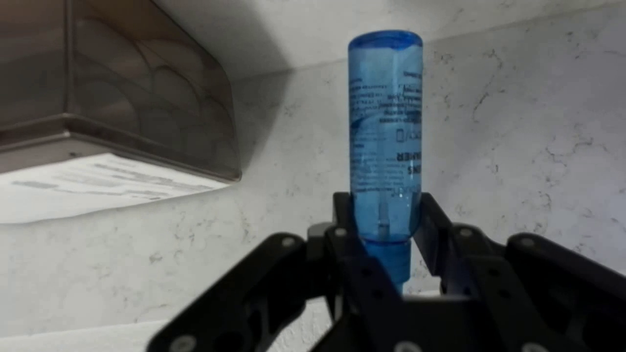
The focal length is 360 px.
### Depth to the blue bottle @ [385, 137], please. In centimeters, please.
Looks like 14.6 cm.

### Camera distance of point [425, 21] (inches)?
8.2 in from the camera.

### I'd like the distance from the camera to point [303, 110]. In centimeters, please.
Estimated at 24.3 cm.

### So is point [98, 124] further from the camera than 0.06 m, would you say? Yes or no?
Yes.

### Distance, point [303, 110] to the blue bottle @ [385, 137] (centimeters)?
The distance is about 10.8 cm.

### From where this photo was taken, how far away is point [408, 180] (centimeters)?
14.9 cm or so.

